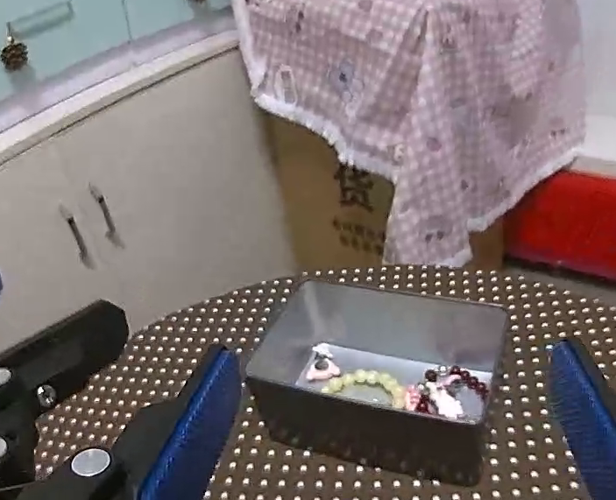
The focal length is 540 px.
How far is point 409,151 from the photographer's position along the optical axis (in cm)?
89.8

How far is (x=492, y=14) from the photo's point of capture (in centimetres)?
95.0

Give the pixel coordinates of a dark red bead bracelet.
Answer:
(470, 382)

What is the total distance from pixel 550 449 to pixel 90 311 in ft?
0.936

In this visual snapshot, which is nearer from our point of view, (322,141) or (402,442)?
(402,442)

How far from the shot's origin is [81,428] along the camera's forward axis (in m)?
0.381

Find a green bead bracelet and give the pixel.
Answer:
[367, 382]

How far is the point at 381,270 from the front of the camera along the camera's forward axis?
1.579 feet

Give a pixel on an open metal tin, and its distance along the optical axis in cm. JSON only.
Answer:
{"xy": [372, 441], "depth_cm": 30.1}

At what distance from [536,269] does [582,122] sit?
460mm

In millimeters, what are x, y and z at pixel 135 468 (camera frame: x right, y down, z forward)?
(-30, 36, 83)

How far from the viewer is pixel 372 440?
0.301 meters

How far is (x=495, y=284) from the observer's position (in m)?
0.437

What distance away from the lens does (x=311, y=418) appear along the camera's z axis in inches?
12.33

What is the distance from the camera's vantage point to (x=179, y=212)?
1098 mm

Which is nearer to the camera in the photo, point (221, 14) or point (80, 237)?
point (80, 237)

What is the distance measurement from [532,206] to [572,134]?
219 millimetres

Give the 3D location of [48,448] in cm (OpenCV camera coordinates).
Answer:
(-20.4, 15.3, 36.5)

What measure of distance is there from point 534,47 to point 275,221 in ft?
2.466

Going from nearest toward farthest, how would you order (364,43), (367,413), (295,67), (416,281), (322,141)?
1. (367,413)
2. (416,281)
3. (364,43)
4. (295,67)
5. (322,141)
